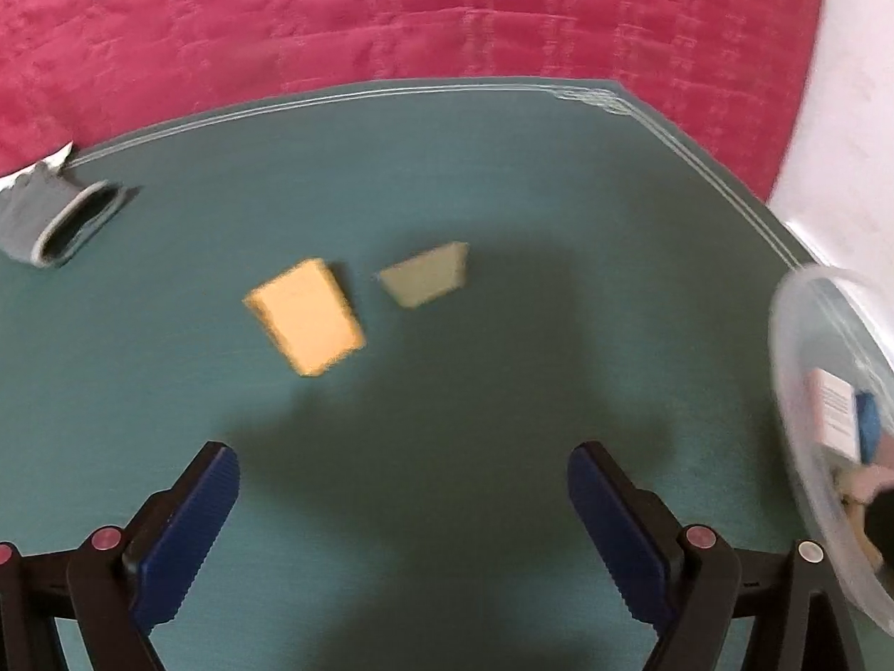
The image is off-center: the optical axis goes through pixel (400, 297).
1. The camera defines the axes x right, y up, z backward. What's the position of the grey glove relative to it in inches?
-11.0, 3.0, -9.6
